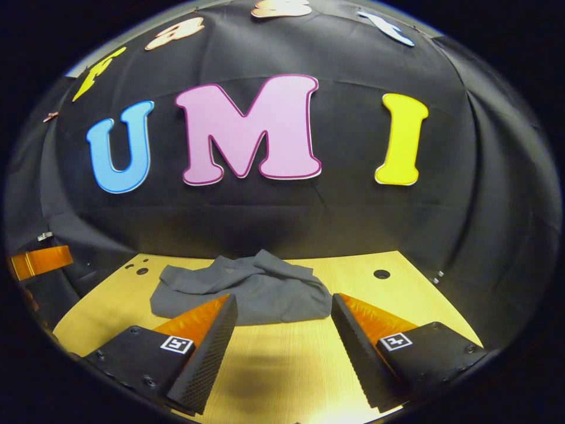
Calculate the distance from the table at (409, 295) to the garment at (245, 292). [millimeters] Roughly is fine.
456 millimeters.
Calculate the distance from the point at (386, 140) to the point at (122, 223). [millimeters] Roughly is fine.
951 millimeters.
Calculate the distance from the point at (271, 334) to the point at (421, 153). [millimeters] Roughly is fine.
672 millimeters.
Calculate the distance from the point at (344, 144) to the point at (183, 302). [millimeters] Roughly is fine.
597 millimeters.
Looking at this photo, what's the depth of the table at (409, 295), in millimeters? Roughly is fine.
388 millimeters.
